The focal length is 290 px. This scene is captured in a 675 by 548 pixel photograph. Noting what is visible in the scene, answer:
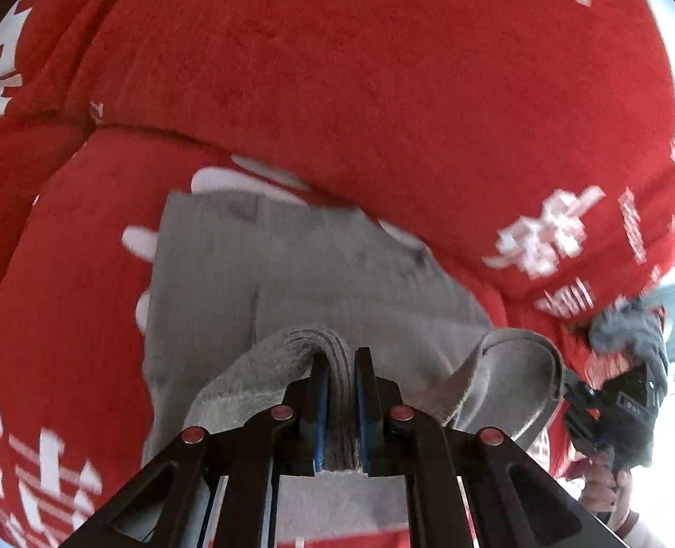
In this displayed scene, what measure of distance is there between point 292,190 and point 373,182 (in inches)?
3.60

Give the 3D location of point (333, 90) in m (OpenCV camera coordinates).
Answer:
(-0.004, -0.157, 0.212)

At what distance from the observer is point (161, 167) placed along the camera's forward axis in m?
0.25

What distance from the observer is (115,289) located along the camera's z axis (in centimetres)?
18.6

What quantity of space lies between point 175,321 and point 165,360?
0.100 ft

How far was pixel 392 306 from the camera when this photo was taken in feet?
1.00

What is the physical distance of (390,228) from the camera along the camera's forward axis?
38.4 cm

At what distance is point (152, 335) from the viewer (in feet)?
0.56

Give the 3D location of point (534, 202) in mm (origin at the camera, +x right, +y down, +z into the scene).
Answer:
(246, -90, 294)

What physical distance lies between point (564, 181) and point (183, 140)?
458 mm

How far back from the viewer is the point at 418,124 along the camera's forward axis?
0.23 m

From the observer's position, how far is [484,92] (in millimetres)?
201

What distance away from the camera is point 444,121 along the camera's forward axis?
228 mm

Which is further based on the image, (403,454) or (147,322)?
(147,322)

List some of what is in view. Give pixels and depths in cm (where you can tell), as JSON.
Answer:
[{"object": "red blanket", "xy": [388, 80], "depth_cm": 20.3}, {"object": "darker grey cloth", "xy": [631, 332]}, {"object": "grey garment", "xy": [271, 262], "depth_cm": 24.7}]

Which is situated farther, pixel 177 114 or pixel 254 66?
pixel 177 114

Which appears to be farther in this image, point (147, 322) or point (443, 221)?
point (443, 221)

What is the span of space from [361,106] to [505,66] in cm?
14.3
